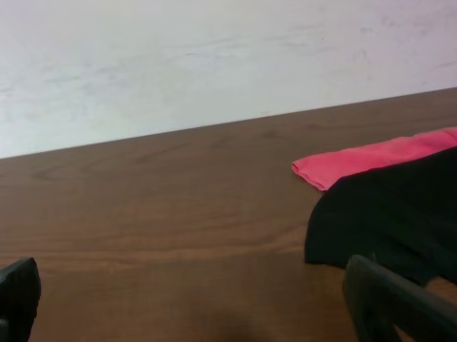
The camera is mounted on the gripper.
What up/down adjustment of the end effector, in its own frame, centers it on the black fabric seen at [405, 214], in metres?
0.097 metres down
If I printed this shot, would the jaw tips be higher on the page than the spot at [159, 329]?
Yes
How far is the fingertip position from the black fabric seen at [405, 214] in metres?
About 0.303 metres
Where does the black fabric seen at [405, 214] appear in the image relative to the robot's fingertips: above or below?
Above
